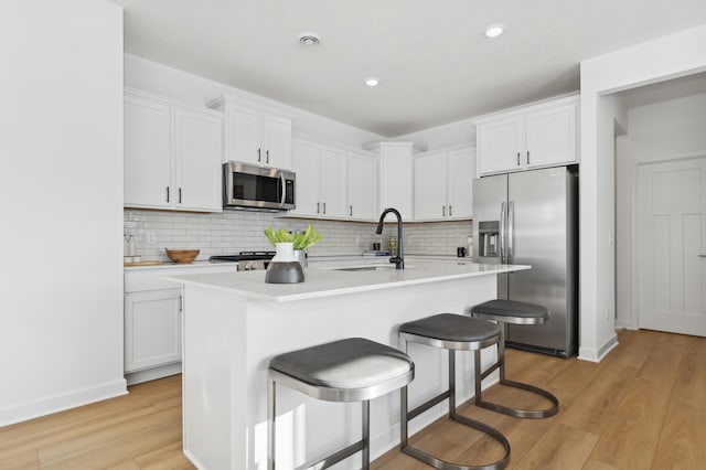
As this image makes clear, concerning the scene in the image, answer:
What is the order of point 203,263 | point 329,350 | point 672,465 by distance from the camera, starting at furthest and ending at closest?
point 203,263 > point 672,465 > point 329,350

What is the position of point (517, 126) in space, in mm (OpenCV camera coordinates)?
(1811, -1193, 4195)

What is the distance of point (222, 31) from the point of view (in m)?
3.04

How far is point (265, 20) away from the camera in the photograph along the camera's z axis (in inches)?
114

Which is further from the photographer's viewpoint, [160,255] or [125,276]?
[160,255]

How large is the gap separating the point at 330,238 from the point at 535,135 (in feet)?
9.25

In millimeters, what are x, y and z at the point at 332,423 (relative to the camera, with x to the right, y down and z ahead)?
(-97, 893, 1814)

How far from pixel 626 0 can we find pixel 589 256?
2093 mm

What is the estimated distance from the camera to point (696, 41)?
3.03 metres

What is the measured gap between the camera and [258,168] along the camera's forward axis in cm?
401

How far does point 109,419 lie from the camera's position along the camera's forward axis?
7.84 feet

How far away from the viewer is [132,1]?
2705mm

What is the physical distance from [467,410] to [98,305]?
263 cm

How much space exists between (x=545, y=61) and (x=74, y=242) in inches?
164

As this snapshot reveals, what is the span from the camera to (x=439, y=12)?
9.17 feet

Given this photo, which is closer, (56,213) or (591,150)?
(56,213)

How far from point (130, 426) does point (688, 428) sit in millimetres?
3331

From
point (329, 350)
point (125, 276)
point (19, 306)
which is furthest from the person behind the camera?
point (125, 276)

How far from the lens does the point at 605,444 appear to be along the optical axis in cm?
210

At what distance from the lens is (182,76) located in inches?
150

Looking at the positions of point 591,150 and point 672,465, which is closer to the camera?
point 672,465

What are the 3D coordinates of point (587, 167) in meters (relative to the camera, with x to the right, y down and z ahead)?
(2.23, -0.64, 3.63)

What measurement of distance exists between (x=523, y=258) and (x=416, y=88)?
216cm
